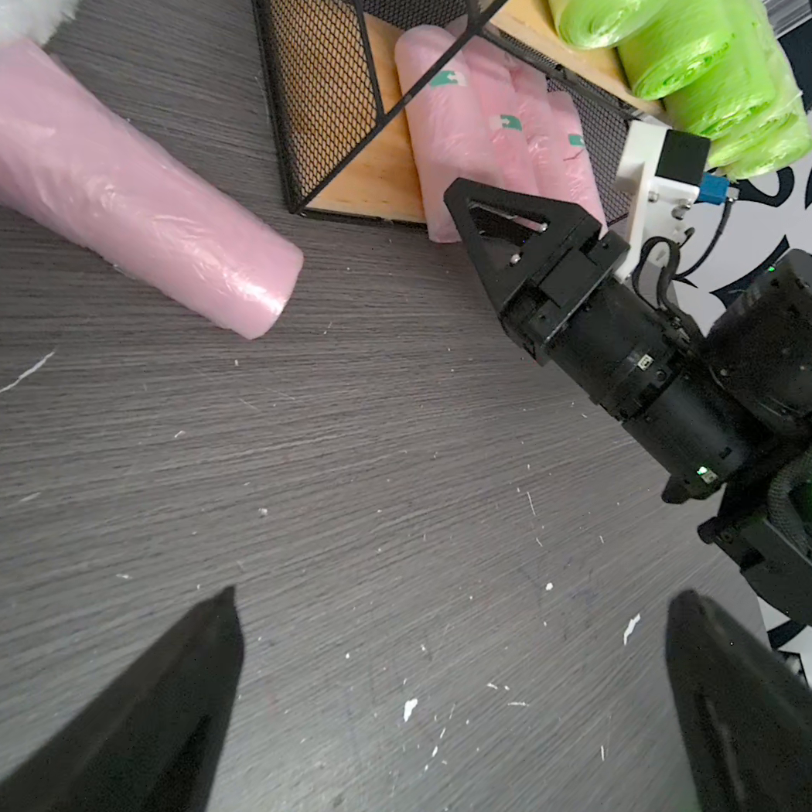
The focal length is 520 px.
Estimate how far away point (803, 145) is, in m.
0.349
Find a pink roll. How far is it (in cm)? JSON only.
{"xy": [21, 130], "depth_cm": 18.5}
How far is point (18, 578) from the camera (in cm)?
18.9
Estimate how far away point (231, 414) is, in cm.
25.6
